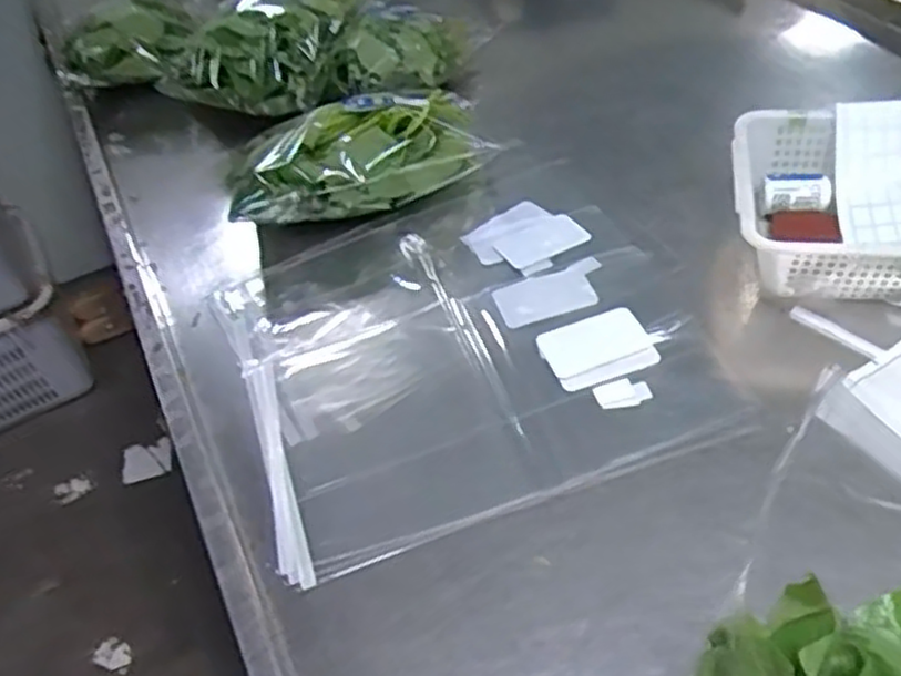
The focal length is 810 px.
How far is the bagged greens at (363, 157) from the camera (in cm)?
97.0
